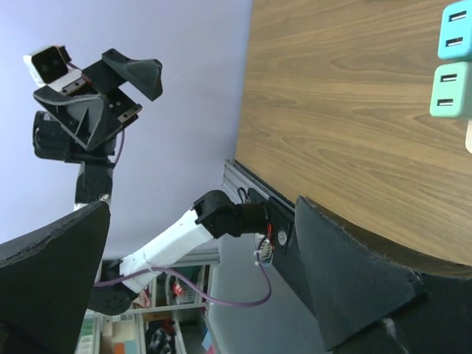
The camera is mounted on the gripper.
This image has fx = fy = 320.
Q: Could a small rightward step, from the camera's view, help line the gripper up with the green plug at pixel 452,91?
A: yes
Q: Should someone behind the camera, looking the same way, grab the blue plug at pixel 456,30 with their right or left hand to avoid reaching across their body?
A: right
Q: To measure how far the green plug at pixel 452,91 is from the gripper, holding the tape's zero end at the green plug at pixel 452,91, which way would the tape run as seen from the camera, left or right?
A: left
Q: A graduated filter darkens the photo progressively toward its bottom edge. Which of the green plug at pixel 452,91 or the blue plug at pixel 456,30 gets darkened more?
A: the green plug
